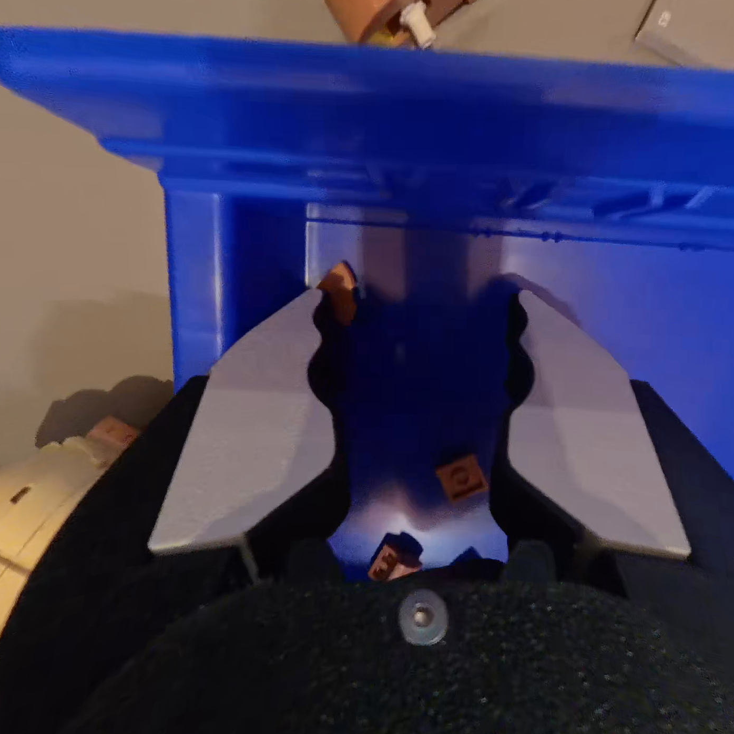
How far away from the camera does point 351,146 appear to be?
6.1cm

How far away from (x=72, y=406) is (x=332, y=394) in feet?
0.336

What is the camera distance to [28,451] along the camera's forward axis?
0.193 metres

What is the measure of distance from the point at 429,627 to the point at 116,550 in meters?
0.044

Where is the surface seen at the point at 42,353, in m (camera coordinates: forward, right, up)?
(0.179, -0.120, 0.007)

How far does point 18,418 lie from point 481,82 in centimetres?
21.4

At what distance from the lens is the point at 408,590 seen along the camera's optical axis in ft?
0.180

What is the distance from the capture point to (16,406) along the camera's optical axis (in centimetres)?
18.7

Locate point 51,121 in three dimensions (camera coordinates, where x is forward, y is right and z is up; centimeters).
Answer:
(15.1, -10.4, 8.4)

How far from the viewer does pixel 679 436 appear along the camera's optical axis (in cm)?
7.3

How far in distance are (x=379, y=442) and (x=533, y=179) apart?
12.1 centimetres

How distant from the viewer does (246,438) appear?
82mm

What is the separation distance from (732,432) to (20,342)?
0.268m

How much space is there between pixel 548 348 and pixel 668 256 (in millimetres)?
75

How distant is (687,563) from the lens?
0.057 metres

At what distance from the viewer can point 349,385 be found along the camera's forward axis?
0.162 meters

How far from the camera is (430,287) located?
0.478 ft

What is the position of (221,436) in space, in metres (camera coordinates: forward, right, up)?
(0.083, -0.025, -0.012)
